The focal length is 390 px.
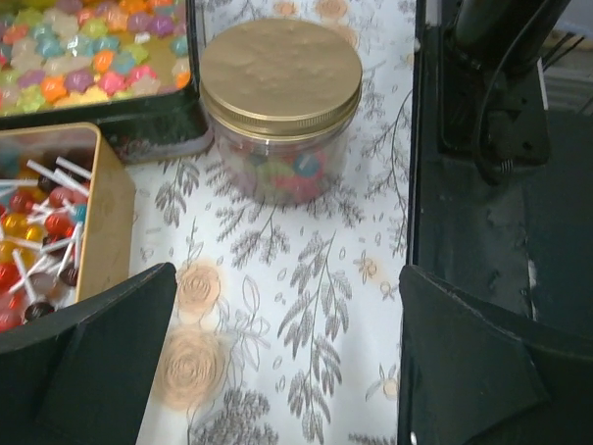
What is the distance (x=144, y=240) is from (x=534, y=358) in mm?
210

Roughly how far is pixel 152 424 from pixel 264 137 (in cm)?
14.9

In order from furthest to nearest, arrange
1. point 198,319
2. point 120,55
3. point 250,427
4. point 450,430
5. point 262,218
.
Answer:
point 120,55
point 262,218
point 198,319
point 250,427
point 450,430

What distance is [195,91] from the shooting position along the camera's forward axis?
8.49 inches

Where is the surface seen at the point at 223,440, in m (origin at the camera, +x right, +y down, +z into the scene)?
(-0.035, 0.104, 0.180)

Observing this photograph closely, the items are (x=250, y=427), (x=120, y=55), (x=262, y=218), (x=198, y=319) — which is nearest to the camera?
(x=250, y=427)

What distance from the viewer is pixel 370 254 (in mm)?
223

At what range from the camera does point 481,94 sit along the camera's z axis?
27.4cm

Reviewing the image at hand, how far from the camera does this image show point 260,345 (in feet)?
0.66

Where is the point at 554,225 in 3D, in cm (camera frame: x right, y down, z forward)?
(15.5, 0.2, 23.0)

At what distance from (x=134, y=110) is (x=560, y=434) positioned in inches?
8.80

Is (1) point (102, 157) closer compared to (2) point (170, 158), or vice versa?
(1) point (102, 157)

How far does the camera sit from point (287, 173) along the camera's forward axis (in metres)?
0.21

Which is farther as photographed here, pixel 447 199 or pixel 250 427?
pixel 447 199

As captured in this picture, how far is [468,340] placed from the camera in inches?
3.68

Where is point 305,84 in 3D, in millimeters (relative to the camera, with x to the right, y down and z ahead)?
(4, -66, 186)

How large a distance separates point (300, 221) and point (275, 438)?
0.385 ft

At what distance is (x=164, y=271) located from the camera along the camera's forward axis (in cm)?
13.7

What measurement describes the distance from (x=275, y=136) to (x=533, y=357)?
0.14 meters

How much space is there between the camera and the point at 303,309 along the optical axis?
209 millimetres

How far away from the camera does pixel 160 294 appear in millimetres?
131

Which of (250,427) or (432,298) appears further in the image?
(250,427)

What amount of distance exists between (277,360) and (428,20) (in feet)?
0.97
